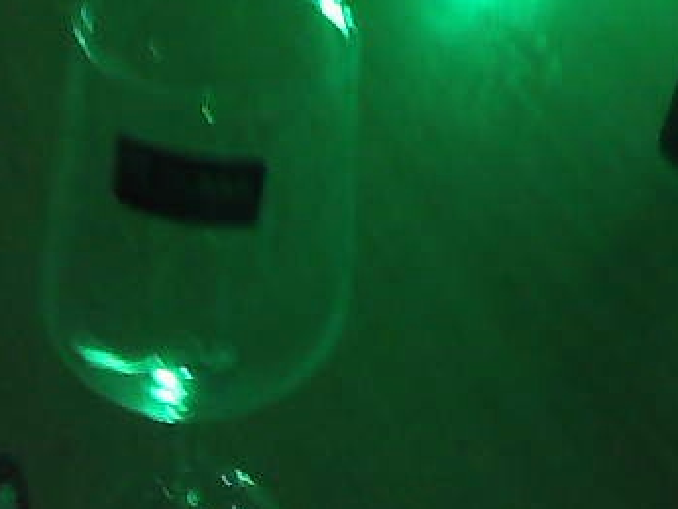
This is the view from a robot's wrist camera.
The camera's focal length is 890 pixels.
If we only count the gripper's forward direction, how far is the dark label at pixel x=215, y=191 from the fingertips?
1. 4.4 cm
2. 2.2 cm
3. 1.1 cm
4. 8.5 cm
4
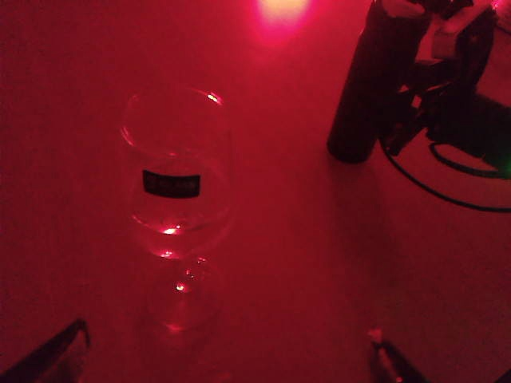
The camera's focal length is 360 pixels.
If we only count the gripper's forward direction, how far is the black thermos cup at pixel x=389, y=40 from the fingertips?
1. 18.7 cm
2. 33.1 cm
2
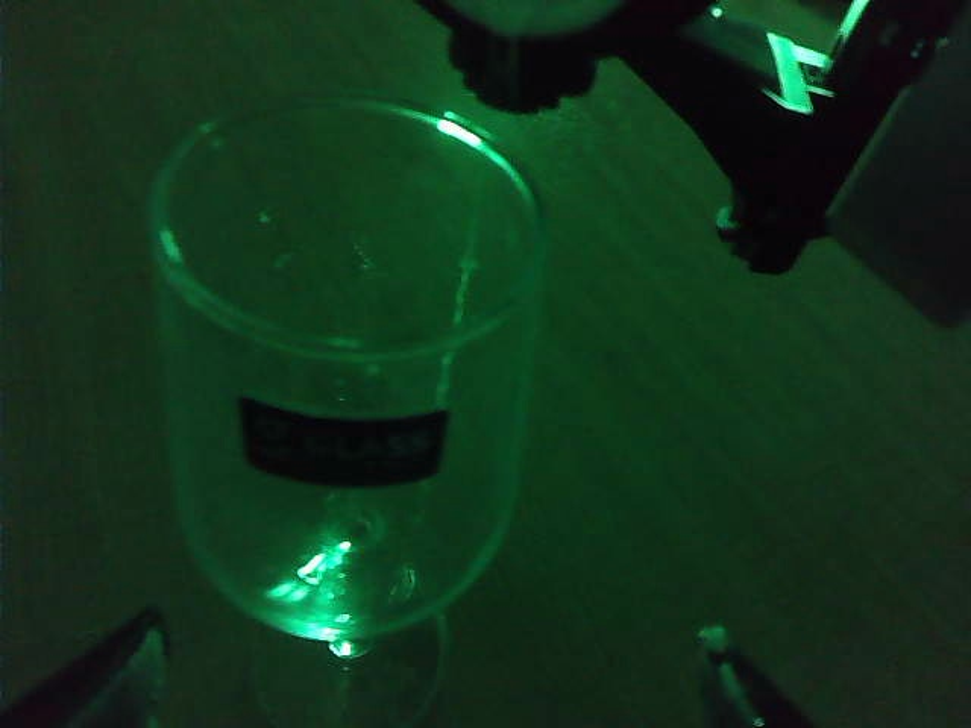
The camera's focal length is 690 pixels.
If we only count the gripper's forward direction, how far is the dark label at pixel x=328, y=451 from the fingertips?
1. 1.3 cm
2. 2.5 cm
1
